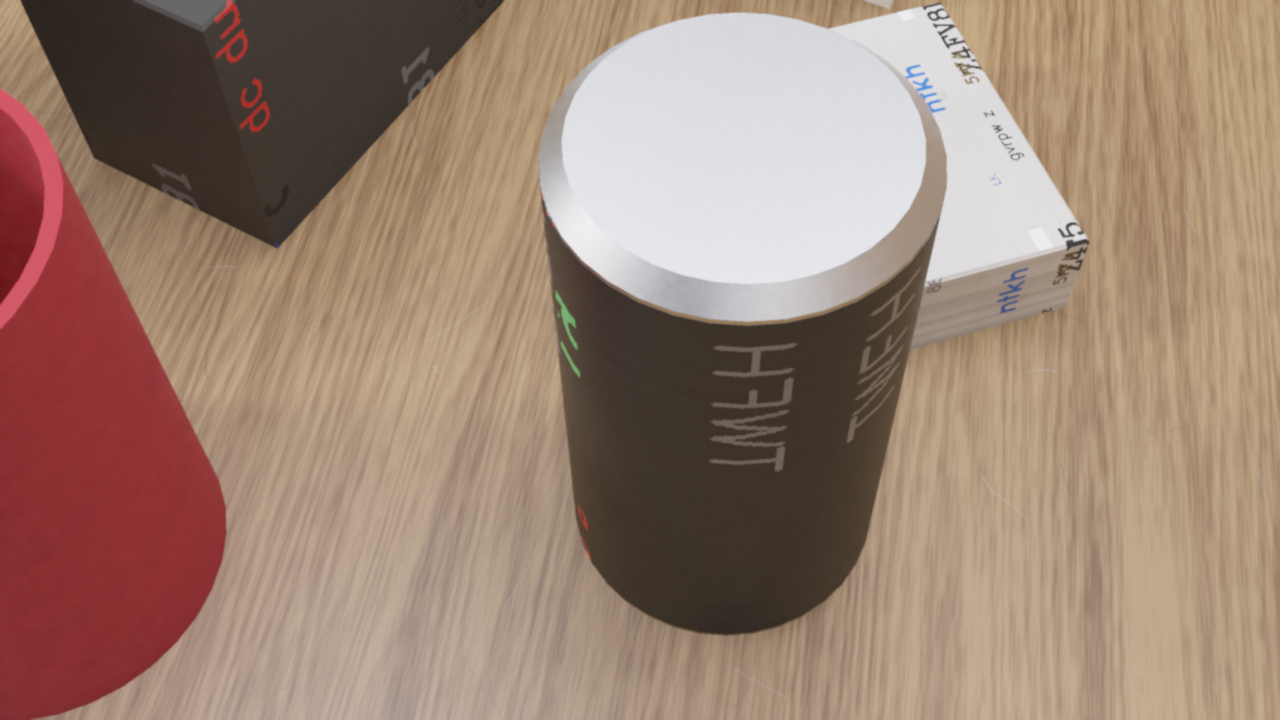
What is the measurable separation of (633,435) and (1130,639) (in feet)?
0.426

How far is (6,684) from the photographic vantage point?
301mm

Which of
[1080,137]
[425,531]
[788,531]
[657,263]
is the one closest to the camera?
[657,263]

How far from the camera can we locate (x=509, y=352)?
1.204 ft

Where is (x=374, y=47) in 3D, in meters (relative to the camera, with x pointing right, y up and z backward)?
(-0.068, 0.080, -0.386)

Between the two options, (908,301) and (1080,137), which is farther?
(1080,137)

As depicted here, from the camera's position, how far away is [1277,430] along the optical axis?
0.351m

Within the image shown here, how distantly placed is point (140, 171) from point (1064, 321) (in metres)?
0.239

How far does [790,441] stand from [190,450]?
13.4 centimetres

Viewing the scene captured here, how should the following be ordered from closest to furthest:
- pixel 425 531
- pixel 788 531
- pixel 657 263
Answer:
1. pixel 657 263
2. pixel 788 531
3. pixel 425 531

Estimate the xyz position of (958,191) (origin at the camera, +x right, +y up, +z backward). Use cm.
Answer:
(7.6, 4.0, -35.8)

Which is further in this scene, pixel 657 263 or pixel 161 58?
pixel 161 58

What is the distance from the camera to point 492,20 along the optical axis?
43.2 centimetres

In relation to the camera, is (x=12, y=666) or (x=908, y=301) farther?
(x=12, y=666)

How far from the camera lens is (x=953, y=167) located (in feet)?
1.189

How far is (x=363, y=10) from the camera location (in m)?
0.374

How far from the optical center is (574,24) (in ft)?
1.413

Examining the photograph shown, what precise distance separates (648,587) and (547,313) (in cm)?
8.9

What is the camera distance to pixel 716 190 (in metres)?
0.235

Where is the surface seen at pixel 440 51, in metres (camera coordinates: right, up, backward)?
(-0.055, 0.085, -0.416)

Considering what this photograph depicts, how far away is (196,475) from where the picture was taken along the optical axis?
0.319 m

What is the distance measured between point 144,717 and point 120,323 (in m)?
0.092

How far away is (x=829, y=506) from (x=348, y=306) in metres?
0.148
